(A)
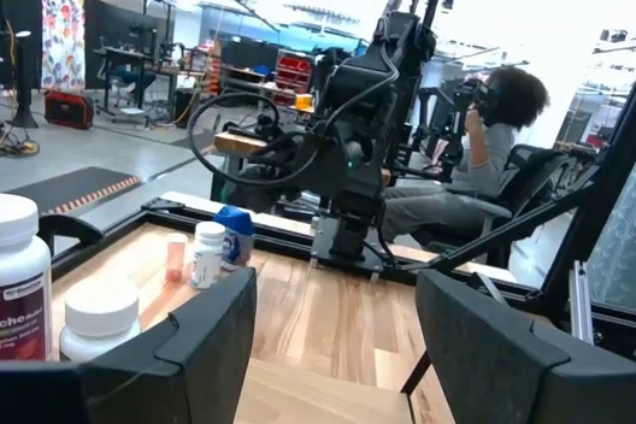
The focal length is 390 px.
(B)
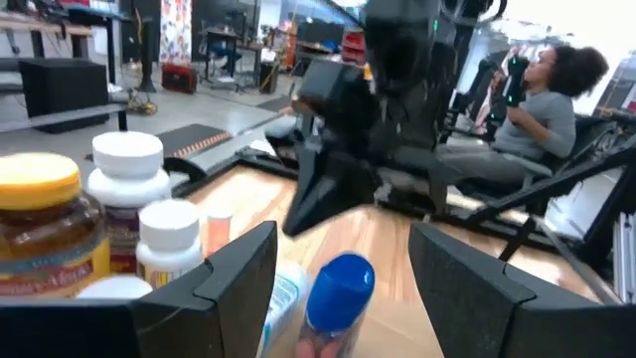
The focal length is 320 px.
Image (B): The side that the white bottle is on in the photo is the left.
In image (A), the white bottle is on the left.
